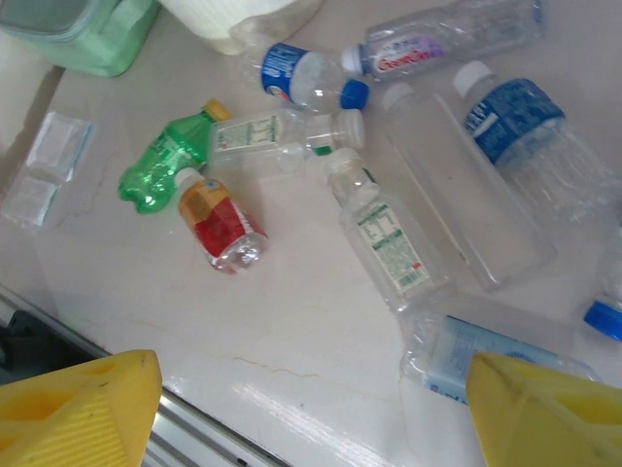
Question: Where would the blue label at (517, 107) be in the camera's coordinate system (x right, y up, z backward)? Give x, y, z in centimetres.
Answer: (16.1, 9.7, -29.2)

